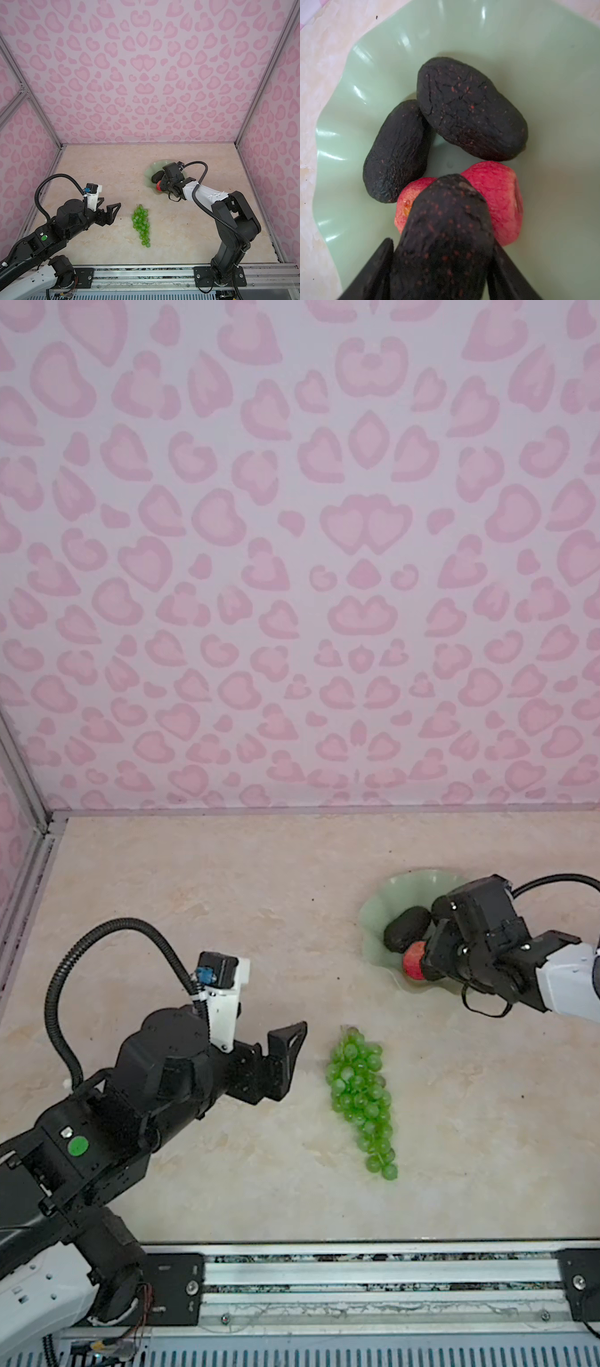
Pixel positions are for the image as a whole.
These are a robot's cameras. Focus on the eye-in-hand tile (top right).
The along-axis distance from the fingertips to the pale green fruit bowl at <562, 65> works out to 1.6 in.
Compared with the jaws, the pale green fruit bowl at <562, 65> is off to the right.
